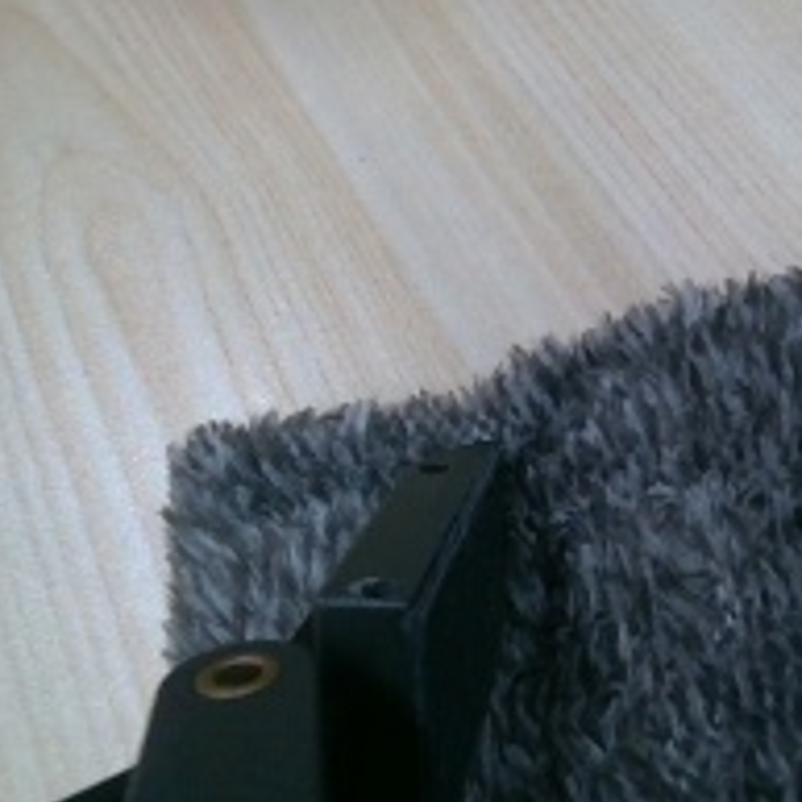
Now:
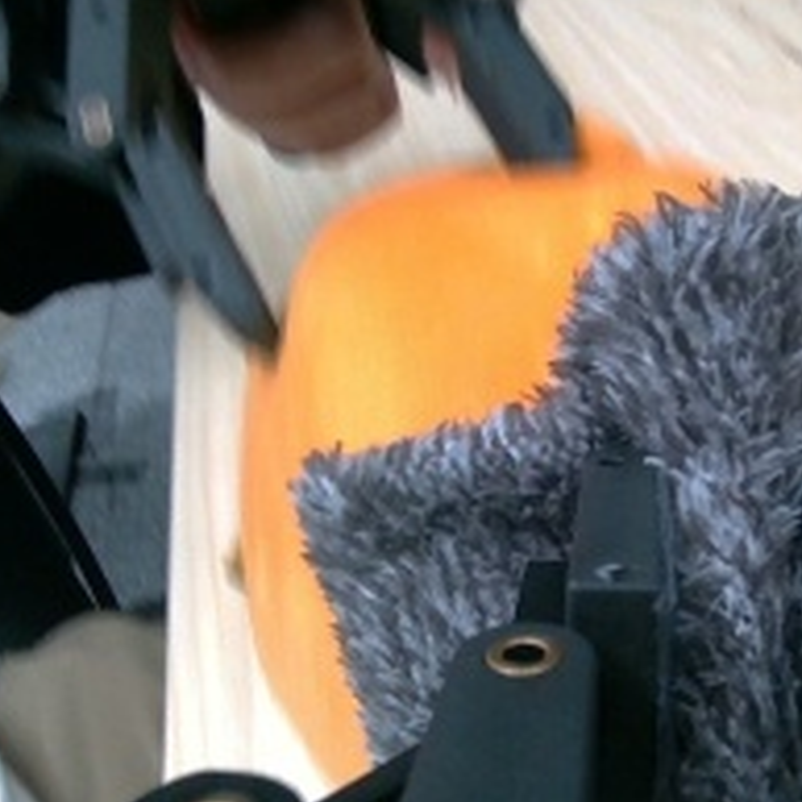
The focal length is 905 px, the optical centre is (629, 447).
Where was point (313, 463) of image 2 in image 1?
moved
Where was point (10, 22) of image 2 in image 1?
out of view
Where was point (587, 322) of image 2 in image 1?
moved
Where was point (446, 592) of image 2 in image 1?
moved
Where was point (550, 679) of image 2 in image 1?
on the gripper
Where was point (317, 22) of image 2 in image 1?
out of view
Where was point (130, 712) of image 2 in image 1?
out of view
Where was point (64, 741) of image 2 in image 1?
out of view
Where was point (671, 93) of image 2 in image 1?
out of view
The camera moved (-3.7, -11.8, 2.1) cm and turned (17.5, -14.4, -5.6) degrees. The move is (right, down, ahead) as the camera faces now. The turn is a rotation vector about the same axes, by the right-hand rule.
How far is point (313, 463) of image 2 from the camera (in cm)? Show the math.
Match in image 1: it moved, so can't triangulate
Estimated depth ≈ 9.4 cm
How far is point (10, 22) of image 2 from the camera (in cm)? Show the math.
Match in image 1: out of view, so can't triangulate
Estimated depth ≈ 15.8 cm
